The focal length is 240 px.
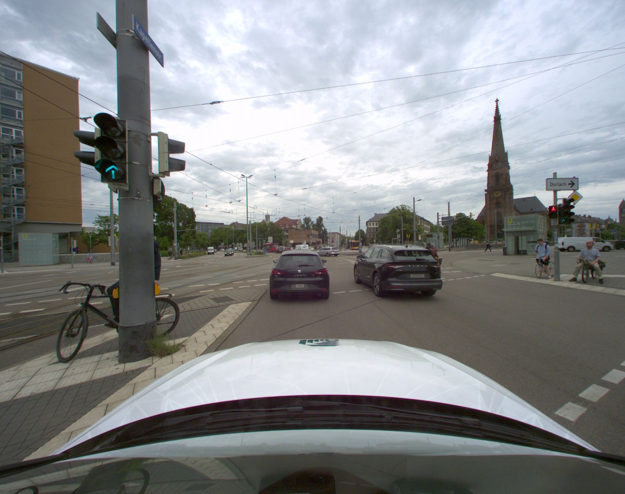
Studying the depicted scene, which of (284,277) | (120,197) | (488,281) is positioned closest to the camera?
(120,197)

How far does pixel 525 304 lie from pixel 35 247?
47609 millimetres

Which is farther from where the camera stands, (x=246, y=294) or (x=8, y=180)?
(x=8, y=180)

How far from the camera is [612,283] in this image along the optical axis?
903cm

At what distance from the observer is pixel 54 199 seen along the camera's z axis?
4997cm

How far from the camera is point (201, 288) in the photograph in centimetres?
971

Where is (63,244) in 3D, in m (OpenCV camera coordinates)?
(-51.14, -0.51, 50.99)

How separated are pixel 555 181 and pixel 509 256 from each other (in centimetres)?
1715

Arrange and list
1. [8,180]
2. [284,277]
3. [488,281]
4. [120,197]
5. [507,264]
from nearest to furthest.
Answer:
[120,197]
[284,277]
[488,281]
[507,264]
[8,180]

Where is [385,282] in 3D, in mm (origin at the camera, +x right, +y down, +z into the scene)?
(2052, 1001, 6824)

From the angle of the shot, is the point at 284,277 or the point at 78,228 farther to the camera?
the point at 78,228

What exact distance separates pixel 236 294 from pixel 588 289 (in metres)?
12.1

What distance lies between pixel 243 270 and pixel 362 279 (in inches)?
403

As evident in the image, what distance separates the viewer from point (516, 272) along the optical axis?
42.5 feet

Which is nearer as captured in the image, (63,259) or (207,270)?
(207,270)

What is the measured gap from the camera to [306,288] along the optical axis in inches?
250

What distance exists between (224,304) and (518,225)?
31.8 m

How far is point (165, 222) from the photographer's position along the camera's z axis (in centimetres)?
7999

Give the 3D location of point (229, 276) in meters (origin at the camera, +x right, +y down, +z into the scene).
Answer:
(-4.57, 1.64, 13.57)

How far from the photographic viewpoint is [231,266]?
21.7 metres

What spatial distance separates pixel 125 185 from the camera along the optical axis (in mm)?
3303

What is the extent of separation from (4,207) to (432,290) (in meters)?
69.0

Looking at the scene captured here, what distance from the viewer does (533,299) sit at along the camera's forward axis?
23.0ft
